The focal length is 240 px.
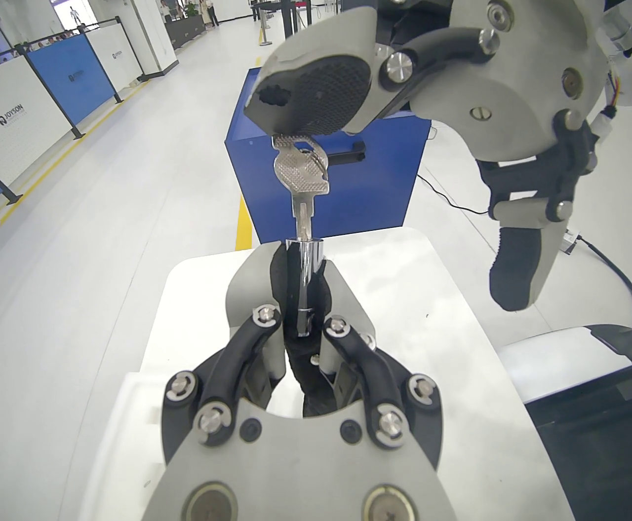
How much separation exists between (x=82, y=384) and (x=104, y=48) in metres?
5.400

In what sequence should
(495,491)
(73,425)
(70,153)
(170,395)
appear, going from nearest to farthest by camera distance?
(170,395)
(495,491)
(73,425)
(70,153)

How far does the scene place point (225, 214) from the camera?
1638 mm

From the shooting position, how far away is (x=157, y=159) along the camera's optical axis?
227.8 cm

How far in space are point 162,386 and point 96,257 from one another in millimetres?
1659

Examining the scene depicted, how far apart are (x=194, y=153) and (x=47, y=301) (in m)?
1.687

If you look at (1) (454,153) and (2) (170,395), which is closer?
(2) (170,395)

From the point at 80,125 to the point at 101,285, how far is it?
11.555 feet

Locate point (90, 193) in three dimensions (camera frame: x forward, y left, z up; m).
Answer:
(2.053, 1.938, 0.651)

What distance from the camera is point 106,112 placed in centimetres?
360.7

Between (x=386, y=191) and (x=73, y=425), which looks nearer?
(x=386, y=191)

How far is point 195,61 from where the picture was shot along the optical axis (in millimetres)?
4986

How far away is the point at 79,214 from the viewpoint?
6.111ft

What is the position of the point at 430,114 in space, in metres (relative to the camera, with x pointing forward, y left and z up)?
(0.107, -0.060, 0.070)

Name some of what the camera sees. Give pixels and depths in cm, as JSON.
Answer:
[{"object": "shiny lock", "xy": [305, 268], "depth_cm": 11.7}, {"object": "key", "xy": [301, 173], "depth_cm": 11.3}]

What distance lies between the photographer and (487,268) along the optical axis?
116.3 centimetres

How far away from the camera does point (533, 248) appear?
0.324 ft

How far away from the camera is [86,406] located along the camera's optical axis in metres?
0.956
